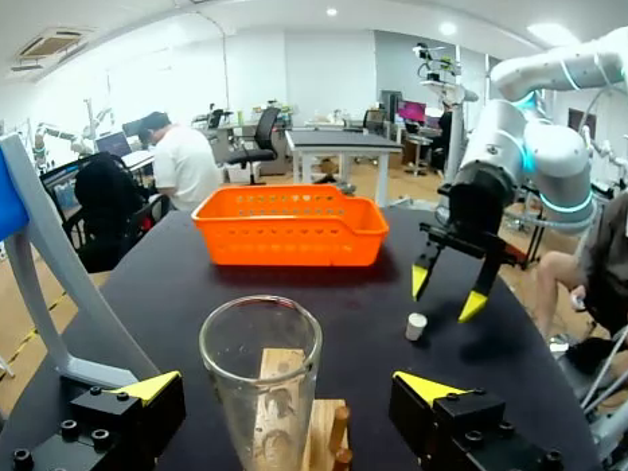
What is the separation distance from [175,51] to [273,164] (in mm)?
3235

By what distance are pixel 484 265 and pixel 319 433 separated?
0.837ft

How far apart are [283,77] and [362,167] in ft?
6.999

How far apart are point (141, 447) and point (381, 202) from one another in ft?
6.770

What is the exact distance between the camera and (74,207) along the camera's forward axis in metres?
3.508

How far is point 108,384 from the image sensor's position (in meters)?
0.211

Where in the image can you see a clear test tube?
(261, 394)

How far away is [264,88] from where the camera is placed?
452.7cm

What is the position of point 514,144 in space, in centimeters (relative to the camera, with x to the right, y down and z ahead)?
(29.0, -14.0, 32.4)

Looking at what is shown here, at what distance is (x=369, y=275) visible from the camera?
16.81 inches

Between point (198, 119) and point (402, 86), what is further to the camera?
point (402, 86)

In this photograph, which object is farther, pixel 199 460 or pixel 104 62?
pixel 104 62

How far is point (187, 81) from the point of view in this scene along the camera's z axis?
440.1 cm

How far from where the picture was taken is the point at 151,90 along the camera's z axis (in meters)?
4.430

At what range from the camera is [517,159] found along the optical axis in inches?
12.58

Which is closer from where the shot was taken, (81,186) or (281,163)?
(81,186)

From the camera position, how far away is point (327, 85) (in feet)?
15.119

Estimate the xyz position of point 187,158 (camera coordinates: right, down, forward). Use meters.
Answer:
(-0.731, -0.478, 1.535)
